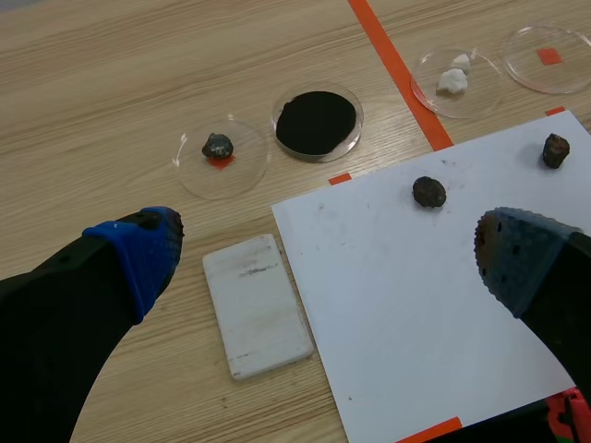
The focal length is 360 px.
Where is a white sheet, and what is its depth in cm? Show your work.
Location: (434, 304)
Endpoints: (425, 155), (508, 411)
Size in pixels = √((508 − 425)² + (411 − 155)²) = 269 px
Physical size ≈ 21.4 cm
Depth = focal length × physical size ÷ size in pixels = 360 × 21.4 ÷ 269 = 28.6 cm
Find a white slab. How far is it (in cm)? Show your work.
Location: (257, 304)
Endpoints: (232, 245), (275, 367)
Size in pixels = √((275 − 232)² + (367 − 245)²) = 129 px
Physical size ≈ 10.2 cm
Depth = focal length × physical size ÷ size in pixels = 360 × 10.2 ÷ 129 = 28.5 cm
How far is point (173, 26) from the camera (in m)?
0.437
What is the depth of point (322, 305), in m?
0.288
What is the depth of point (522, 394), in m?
0.252
